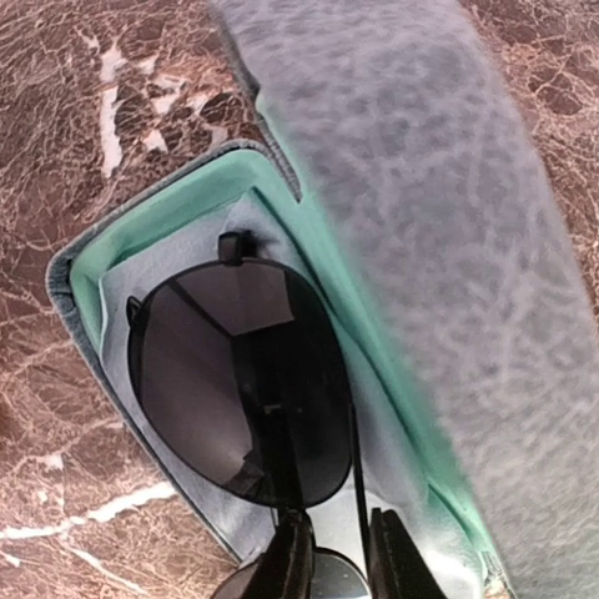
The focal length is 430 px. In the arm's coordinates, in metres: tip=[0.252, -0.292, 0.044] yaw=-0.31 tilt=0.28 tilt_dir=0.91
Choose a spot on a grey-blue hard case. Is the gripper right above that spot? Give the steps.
Grey-blue hard case: pixel (80, 268)
Where the gripper would land: (336, 498)
Gap right in the image ≈ -0.066 m
Gap up in the image ≈ 0.062 m
Image right, in the arm's axes = (cos(yaw), sin(yaw)) = (cos(-0.31), sin(-0.31)) = (0.952, -0.305)
Image up, in the arm's axes = (-sin(yaw), cos(yaw)) = (0.305, 0.952)
Move = gap right × image right + gap up × image up = -0.066 × (0.952, -0.305) + 0.062 × (0.305, 0.952) = (-0.044, 0.079) m
New position = tip + move = (0.252, -0.292) + (-0.044, 0.079) = (0.208, -0.213) m
Distance to move = √((-0.044)² + 0.079²) = 0.090 m
Lined up (within 0.02 m)? 0.090 ≥ 0.02, so no
